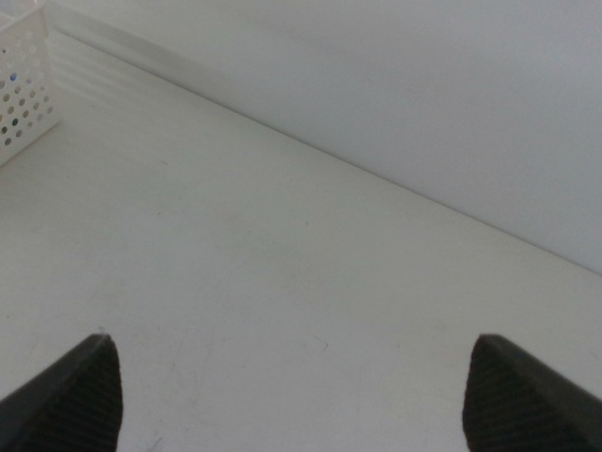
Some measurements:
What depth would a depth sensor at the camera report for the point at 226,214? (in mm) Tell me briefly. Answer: 580 millimetres, roughly.
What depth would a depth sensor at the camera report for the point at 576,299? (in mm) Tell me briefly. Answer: 556 millimetres, roughly.
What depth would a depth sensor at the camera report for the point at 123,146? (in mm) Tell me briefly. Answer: 629 millimetres, roughly.
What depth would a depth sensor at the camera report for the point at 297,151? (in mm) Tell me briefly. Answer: 656 millimetres, roughly.
